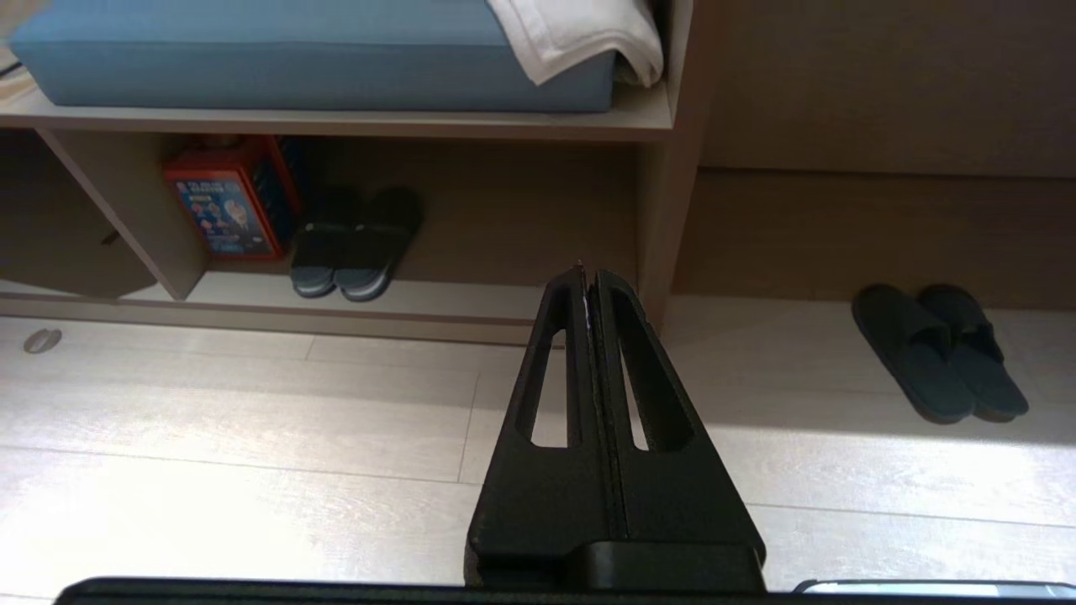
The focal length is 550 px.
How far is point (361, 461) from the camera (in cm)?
82.0
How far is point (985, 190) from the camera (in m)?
1.161
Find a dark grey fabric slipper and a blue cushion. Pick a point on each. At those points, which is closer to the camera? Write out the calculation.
Dark grey fabric slipper: pixel (977, 360), depth ≈ 87.3 cm
Blue cushion: pixel (129, 53), depth ≈ 62.6 cm
Comparison: 62.6 < 87.3
Closer to the camera: blue cushion
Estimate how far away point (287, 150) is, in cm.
100.8
